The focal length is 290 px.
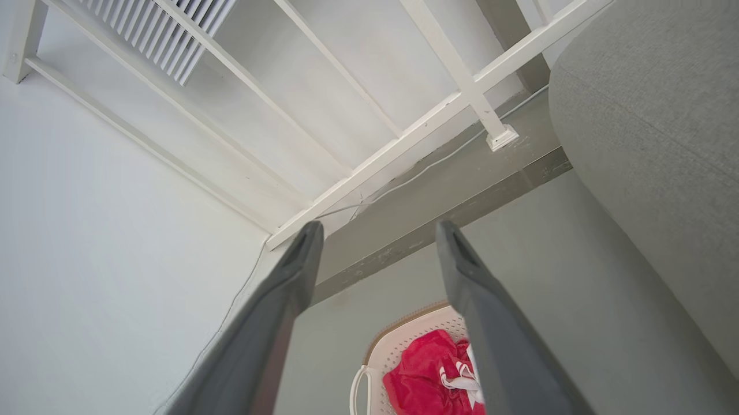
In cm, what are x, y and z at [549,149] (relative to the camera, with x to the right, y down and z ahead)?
(40.1, -12.8, 62.2)

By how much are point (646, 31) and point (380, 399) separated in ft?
2.03

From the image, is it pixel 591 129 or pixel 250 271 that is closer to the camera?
pixel 591 129

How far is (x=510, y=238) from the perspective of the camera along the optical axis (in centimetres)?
63.6

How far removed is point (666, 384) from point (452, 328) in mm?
287

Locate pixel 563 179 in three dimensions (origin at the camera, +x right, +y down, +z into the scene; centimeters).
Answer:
(44.0, -6.2, 63.4)

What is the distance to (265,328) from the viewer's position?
0.07 meters

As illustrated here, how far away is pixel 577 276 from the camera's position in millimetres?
492

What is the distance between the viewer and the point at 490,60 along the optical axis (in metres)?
0.87

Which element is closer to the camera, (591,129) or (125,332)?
(591,129)

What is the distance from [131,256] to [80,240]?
0.450 feet

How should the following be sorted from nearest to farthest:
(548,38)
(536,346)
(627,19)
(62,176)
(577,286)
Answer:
(536,346)
(627,19)
(577,286)
(548,38)
(62,176)

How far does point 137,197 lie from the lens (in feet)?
2.80

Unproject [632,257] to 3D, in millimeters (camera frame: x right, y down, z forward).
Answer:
(430, 83, 448)

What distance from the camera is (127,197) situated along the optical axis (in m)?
0.84

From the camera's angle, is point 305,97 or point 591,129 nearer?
point 591,129

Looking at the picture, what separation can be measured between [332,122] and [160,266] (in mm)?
751

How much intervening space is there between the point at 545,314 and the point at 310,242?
54.2 cm

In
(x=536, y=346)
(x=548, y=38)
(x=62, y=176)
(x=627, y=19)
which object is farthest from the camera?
(x=62, y=176)

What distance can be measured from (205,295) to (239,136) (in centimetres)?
58.6

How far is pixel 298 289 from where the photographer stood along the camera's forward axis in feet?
0.27

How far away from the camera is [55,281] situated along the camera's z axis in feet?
2.52

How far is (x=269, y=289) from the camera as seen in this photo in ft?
0.25
